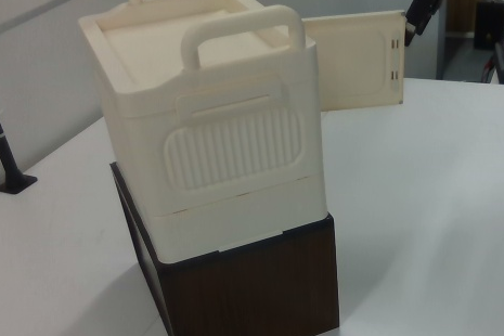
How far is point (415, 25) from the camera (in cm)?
106.6
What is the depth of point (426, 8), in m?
1.034
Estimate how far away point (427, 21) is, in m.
1.155
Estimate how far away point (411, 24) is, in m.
1.069
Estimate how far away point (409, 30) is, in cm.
107.5
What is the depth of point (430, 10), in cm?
106.4
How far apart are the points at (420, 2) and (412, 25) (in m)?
0.043
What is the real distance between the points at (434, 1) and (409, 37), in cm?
6.7
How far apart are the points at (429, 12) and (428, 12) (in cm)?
0.2
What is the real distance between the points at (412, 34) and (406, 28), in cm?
1.4
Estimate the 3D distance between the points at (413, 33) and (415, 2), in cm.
5.6
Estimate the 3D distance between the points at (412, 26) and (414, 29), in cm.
1.0
